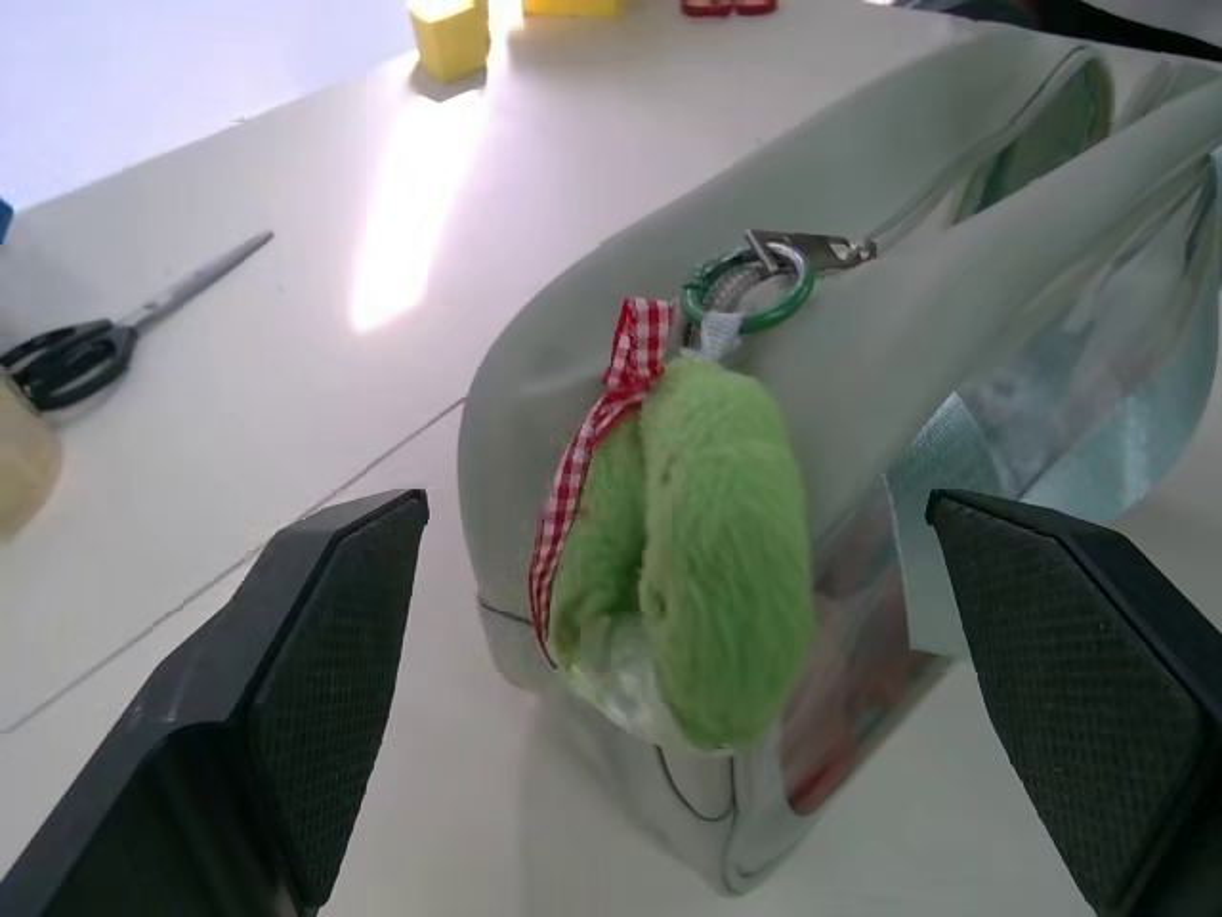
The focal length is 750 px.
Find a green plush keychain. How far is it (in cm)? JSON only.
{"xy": [684, 549], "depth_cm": 8.8}
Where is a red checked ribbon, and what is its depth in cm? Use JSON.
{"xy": [642, 329], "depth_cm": 11.6}
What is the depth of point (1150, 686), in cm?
6.2
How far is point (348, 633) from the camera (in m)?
0.07
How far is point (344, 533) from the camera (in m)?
0.08
